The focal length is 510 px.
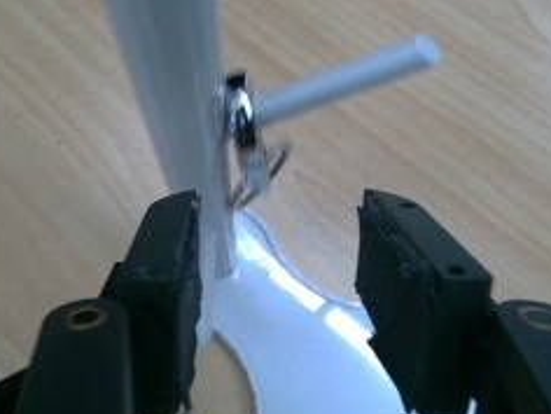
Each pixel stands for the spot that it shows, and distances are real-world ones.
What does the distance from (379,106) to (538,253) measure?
112 mm

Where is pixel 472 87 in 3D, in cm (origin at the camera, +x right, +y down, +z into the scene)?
(11.2, -6.8, 29.8)

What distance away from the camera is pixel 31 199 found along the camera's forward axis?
26.3cm

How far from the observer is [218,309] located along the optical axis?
9.24 inches

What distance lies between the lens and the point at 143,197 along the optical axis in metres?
0.266

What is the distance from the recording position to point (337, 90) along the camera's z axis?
11.3 centimetres

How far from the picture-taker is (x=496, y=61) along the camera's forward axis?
1.001 feet

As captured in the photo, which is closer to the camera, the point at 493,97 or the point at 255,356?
the point at 255,356

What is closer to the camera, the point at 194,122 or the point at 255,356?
the point at 194,122

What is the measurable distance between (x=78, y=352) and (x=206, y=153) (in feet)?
0.241

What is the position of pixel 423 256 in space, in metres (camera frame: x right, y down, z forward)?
(0.023, 0.008, 0.080)

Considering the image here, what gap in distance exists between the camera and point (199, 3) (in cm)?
8.3

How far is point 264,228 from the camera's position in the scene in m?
0.248

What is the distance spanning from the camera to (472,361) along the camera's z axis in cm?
7.7

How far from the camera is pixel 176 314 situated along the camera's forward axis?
73 millimetres

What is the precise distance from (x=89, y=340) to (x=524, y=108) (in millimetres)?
292

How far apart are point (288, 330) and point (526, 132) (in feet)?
0.568

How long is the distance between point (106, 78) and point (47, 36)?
51 millimetres

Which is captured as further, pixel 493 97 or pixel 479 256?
pixel 493 97

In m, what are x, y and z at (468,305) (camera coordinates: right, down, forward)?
(0.027, 0.014, 0.075)

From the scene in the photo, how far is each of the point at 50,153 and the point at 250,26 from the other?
141mm

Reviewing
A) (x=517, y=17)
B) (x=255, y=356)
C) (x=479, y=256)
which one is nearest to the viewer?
(x=255, y=356)

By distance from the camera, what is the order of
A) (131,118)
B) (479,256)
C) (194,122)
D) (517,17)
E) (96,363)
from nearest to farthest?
(96,363) < (194,122) < (479,256) < (131,118) < (517,17)
